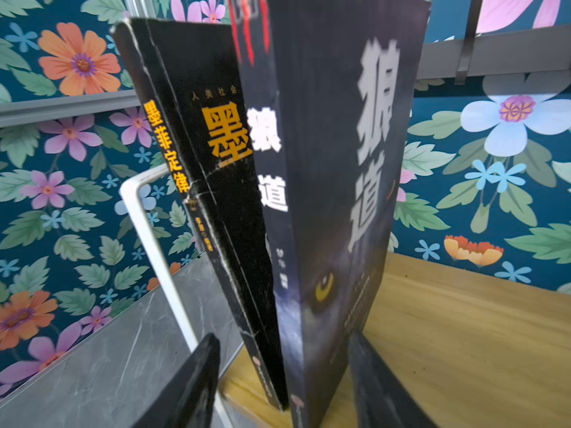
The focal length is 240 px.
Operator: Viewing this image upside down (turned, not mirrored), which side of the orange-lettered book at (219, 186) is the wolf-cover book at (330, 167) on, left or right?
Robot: left
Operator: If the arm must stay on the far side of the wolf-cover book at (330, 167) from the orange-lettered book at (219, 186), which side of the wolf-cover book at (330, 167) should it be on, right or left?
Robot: right
